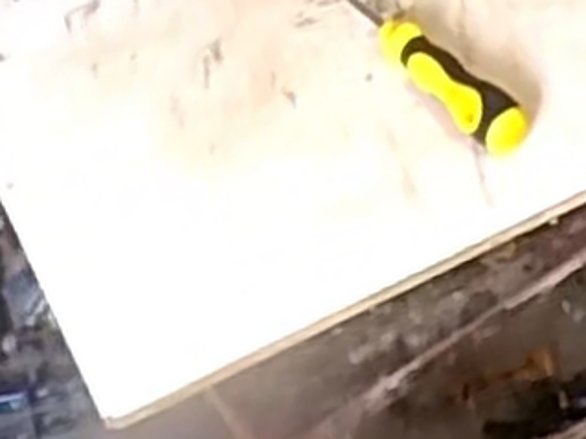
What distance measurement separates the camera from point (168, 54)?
58.6 cm

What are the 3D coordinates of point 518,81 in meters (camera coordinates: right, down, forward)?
(0.092, -0.056, 0.549)

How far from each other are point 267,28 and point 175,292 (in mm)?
140

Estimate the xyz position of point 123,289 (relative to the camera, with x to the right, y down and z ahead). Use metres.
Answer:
(-0.063, 0.026, 0.512)

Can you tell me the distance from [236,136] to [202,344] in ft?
0.33

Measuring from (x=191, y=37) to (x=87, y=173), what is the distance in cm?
8.3

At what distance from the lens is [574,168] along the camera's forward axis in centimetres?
51.7

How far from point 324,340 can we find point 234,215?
64 mm

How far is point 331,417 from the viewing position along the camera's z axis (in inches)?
18.99

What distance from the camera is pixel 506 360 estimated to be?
3.153 ft

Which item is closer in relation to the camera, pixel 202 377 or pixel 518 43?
pixel 202 377

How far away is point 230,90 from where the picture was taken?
1.872 feet

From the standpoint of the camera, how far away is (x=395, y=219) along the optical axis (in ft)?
1.70

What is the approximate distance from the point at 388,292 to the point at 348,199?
0.04 meters

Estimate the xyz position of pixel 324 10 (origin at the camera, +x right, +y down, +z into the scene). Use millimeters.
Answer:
(14, -91, 588)

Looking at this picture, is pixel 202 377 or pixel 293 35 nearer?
pixel 202 377

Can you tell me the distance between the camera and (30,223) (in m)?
0.53

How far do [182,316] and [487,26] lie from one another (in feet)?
0.61

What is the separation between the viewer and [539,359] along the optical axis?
95.6 centimetres

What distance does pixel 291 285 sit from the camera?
50.6 centimetres

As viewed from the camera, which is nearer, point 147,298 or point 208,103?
point 147,298
